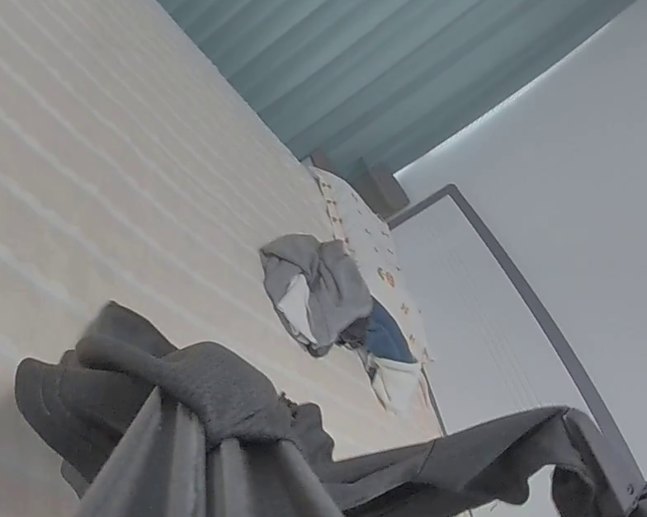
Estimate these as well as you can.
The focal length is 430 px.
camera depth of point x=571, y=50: 6.2 feet.
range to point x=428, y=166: 6.7 feet.
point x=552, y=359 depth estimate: 4.0 feet.
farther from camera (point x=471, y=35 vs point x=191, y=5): Point x=471, y=35.
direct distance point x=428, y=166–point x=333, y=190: 2.2 feet.
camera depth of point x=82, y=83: 1.7 feet.
